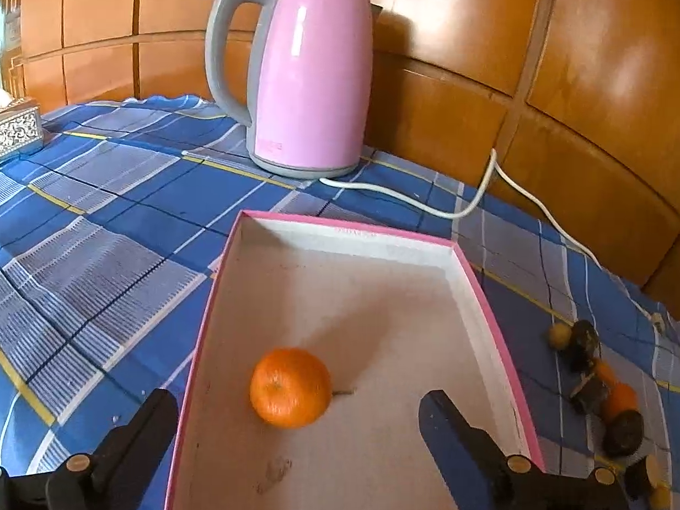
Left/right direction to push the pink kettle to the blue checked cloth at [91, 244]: left.
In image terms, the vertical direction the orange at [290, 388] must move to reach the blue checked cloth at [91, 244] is up.
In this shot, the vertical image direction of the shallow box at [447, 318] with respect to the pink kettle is down.
